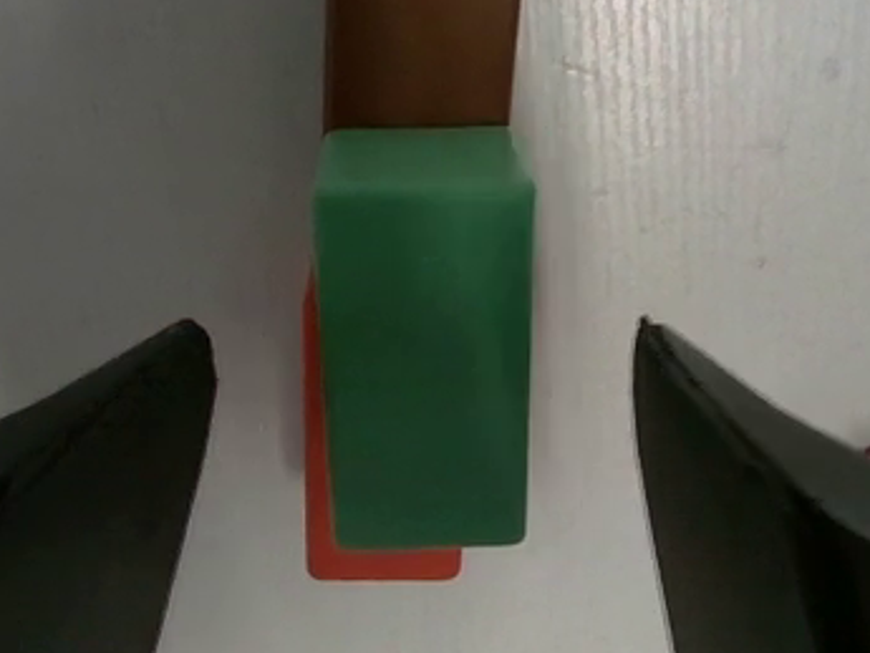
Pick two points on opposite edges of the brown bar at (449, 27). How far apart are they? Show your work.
Real size ≈ 2.9 cm
Edges: (327, 24), (519, 29)
Apparent size = √((519 − 327)² + (29 − 24)²) = 192 px
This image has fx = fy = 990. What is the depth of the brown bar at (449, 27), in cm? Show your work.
Depth = focal length × real size ÷ apparent size = 990 × 2.9 ÷ 192 = 15.0 cm
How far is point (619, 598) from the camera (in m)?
0.23
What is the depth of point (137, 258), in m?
0.19
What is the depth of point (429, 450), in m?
0.14
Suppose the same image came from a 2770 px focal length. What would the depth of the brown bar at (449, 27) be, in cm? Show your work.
Depth = focal length × real size ÷ apparent size = 2770 × 2.9 ÷ 192 = 41.8 cm
